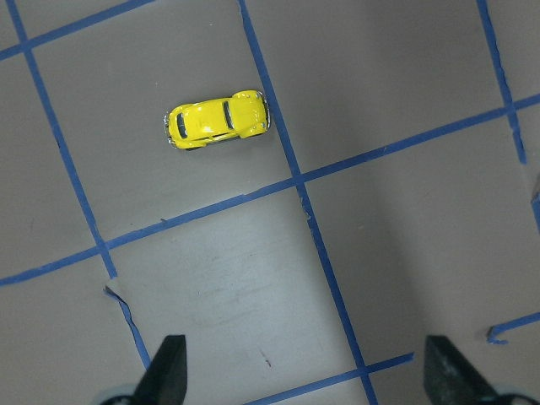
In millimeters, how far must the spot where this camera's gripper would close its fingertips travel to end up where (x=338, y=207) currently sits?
282

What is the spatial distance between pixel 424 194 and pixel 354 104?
12.5 centimetres

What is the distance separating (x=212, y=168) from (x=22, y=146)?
0.699 feet

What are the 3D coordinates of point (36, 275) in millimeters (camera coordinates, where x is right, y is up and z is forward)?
(-276, -86, 452)

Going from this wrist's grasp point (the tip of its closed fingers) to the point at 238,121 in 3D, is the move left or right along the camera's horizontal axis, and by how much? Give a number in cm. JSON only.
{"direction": "left", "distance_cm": 4.8}

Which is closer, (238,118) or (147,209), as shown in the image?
(238,118)

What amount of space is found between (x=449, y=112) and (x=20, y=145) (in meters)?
0.469

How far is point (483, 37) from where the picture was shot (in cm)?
40.3

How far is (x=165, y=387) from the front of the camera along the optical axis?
0.386ft

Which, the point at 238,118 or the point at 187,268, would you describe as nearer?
the point at 238,118

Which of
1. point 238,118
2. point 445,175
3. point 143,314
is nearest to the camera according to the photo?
point 238,118

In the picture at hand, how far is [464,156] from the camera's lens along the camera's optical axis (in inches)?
16.52

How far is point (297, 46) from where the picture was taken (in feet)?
1.348

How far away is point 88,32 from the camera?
16.33 inches

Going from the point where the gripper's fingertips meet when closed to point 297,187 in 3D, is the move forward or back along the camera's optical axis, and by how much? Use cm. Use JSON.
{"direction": "forward", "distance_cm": 27.0}

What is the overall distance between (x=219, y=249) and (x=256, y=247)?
0.138 feet

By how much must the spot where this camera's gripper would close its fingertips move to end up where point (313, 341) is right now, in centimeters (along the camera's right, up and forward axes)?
(3.4, -10.3, 29.2)

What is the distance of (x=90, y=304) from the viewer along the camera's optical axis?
455 millimetres

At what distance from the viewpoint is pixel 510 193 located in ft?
1.389

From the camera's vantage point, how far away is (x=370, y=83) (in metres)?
0.413

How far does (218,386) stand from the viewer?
1.522 ft

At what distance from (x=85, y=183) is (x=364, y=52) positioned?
0.336 metres

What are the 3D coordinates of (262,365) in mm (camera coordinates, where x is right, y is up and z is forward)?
(-13, -193, 459)

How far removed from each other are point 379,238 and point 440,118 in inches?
5.66

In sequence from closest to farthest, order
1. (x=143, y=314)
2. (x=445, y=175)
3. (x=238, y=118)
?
(x=238, y=118)
(x=445, y=175)
(x=143, y=314)

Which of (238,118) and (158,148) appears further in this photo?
(158,148)

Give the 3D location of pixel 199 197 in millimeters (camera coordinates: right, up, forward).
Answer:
(-83, 4, 435)
